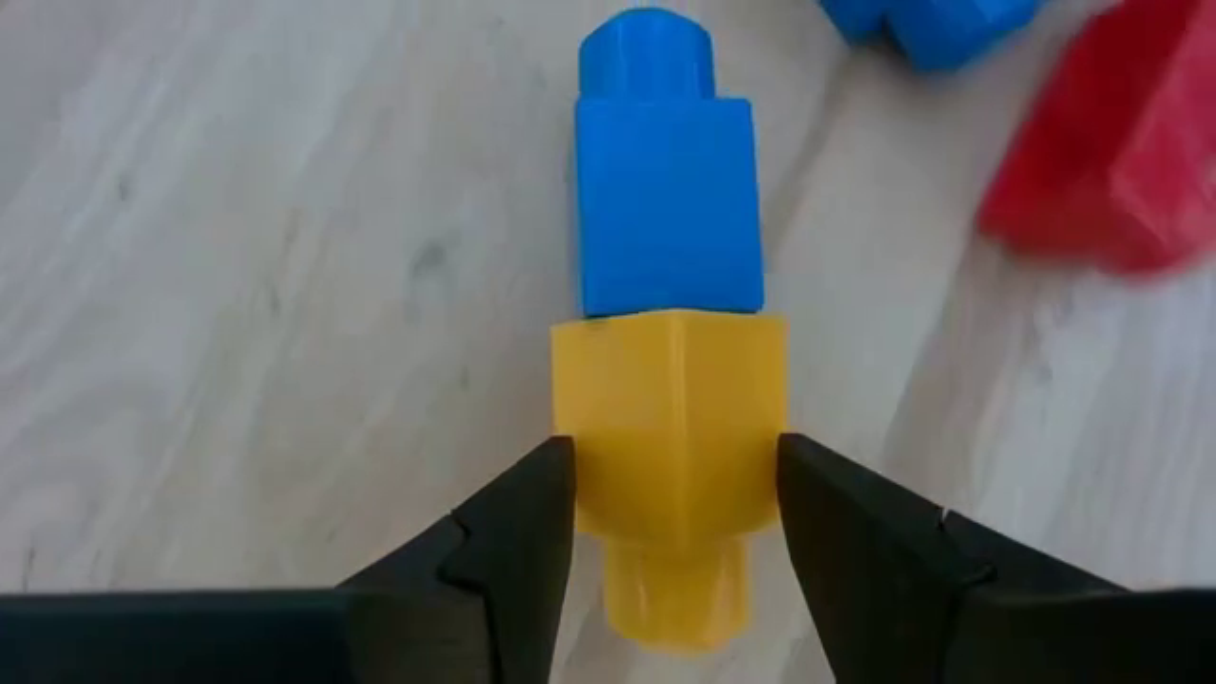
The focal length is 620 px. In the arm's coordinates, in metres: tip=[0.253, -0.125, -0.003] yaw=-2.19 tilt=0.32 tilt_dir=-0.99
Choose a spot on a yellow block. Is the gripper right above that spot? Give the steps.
Yellow block: pixel (669, 447)
Spot straight below the gripper: (669, 455)
Error right in the picture ≈ -0.002 m
Error up in the picture ≈ 0.005 m
Picture right, in the arm's axes = (cos(yaw), sin(yaw)) = (cos(-2.19), sin(-2.19)) = (-0.580, -0.814)
Picture up, in the arm's axes = (-sin(yaw), cos(yaw)) = (0.814, -0.580)
Move = error right × picture right + error up × picture up = -0.002 × (-0.580, -0.814) + 0.005 × (0.814, -0.580) = (0.005, -0.001) m
Goal = tip + move = (0.253, -0.125) + (0.005, -0.001) = (0.258, -0.126) m
Distance to move = √(0.005² + (-0.001)²) = 0.005 m
Lined up (within 0.02 m)? 0.005 < 0.02, so yes
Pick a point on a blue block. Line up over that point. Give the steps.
Blue block: pixel (667, 181)
Spot straight below the gripper: (669, 455)
Error right in the picture ≈ -0.001 m
Error up in the picture ≈ 0.047 m
Picture right, in the arm's axes = (cos(yaw), sin(yaw)) = (cos(-2.19), sin(-2.19)) = (-0.580, -0.814)
Picture up, in the arm's axes = (-sin(yaw), cos(yaw)) = (0.814, -0.580)
Move = error right × picture right + error up × picture up = -0.001 × (-0.580, -0.814) + 0.047 × (0.814, -0.580) = (0.039, -0.026) m
Goal = tip + move = (0.253, -0.125) + (0.039, -0.026) = (0.292, -0.151) m
Distance to move = √(0.039² + (-0.026)²) = 0.047 m
Already lined up (within 0.02 m)? 0.047 ≥ 0.02, so no
